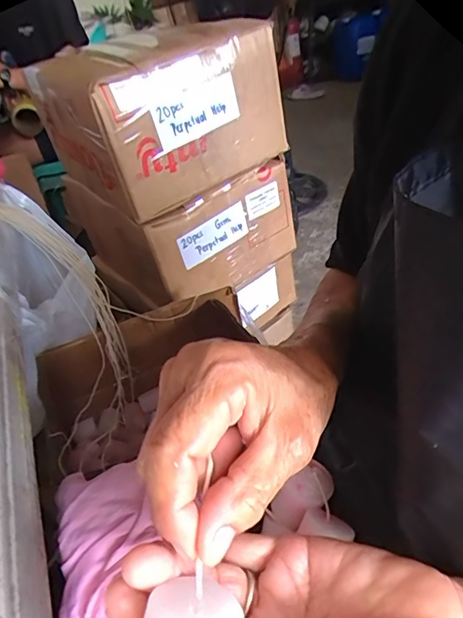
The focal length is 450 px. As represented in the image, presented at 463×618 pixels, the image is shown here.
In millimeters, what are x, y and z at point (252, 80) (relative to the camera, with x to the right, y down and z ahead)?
(33, -365, 727)

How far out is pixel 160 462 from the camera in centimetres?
16.1

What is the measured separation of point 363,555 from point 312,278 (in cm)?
142.9

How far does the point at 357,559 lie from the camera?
0.625 feet

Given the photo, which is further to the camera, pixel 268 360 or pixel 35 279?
pixel 35 279

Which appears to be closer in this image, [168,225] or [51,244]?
[51,244]

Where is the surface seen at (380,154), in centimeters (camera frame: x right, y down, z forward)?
(8.2, -8.5, 25.0)

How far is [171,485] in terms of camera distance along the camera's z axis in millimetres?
160

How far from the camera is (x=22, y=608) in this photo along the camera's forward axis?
0.205m

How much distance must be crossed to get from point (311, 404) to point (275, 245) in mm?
746

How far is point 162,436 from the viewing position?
166 mm

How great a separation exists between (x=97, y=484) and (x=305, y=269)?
136.1cm

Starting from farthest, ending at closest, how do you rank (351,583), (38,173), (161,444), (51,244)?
(38,173) > (51,244) > (351,583) > (161,444)

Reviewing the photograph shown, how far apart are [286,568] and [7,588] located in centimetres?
12.6

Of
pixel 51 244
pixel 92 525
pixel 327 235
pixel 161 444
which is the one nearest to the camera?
pixel 161 444

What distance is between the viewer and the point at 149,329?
2.411 feet

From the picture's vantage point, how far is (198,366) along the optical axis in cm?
18.4

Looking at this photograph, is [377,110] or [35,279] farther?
[35,279]

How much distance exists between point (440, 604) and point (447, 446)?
6.0 centimetres

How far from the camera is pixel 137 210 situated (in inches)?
27.83

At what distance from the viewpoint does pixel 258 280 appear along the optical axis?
0.997 metres

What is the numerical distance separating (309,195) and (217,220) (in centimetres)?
136.4

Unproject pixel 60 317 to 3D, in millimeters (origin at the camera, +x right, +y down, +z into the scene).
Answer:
(-224, 11, 597)
